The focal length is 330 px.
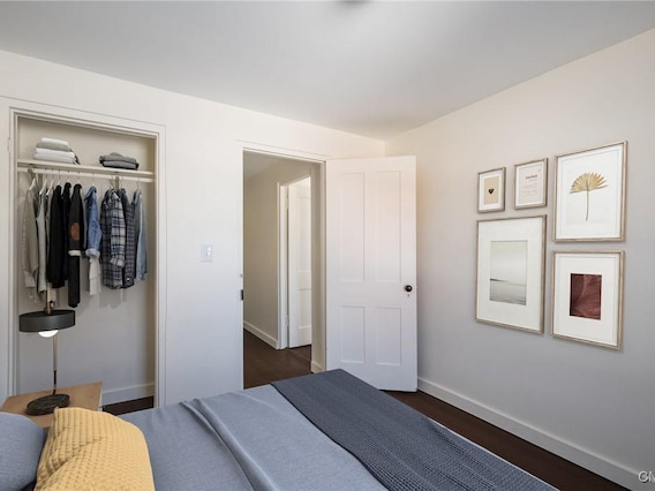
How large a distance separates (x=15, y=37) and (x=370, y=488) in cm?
269

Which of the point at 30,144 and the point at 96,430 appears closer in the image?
the point at 96,430

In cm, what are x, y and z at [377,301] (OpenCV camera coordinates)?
(45, 50, 297)

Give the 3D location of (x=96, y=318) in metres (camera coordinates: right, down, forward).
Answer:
(-1.87, 0.59, 2.58)

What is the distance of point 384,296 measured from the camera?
2.95m

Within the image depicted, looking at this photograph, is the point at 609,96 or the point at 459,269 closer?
the point at 609,96

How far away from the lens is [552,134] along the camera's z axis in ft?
7.01

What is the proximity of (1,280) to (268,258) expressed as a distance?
278 cm

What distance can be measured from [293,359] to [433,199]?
2.31 meters

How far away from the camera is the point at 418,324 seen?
308cm

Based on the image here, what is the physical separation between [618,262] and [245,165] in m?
3.75

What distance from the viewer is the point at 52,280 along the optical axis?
2140mm

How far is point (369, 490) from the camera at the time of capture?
95cm

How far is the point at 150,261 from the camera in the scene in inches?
105

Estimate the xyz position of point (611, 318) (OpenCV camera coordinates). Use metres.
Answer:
(1.56, 0.40, 1.86)

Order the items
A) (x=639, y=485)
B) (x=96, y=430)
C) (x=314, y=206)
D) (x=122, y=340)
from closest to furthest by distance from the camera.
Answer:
(x=96, y=430) → (x=639, y=485) → (x=122, y=340) → (x=314, y=206)

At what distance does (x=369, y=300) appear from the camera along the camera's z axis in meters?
2.98

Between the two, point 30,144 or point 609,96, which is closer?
point 609,96

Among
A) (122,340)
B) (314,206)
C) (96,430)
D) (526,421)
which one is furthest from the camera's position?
(314,206)

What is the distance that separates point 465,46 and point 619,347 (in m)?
1.85

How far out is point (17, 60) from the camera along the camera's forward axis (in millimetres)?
1867

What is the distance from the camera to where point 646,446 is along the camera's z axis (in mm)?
1744

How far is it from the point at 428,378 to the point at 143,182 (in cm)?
302
